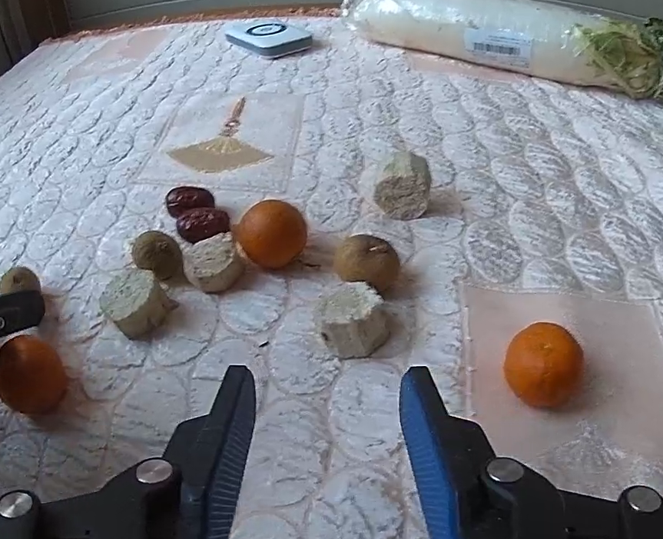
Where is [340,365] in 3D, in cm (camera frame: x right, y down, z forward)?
(0.4, 3.9, 19.0)

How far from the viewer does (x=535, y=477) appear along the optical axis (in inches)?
2.90

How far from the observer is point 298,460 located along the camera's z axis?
160mm

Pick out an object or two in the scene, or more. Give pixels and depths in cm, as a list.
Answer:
- orange [542,363]: 15.8 cm
- pale chunk [352,321]: 18.1 cm

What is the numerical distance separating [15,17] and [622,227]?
918mm

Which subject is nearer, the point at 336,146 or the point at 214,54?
the point at 336,146

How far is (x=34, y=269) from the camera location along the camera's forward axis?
9.19 inches

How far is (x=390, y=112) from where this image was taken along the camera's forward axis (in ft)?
1.097

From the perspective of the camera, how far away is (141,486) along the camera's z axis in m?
0.071

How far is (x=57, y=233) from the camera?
0.836 ft

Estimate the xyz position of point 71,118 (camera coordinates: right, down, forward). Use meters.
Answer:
(-0.235, -0.137, 0.368)

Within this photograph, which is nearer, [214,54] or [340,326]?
[340,326]

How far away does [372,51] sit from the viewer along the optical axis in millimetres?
424

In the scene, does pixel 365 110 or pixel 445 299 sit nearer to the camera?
pixel 445 299

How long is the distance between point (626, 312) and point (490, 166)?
0.421 feet

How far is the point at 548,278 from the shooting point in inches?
8.47

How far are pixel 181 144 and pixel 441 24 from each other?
247 millimetres
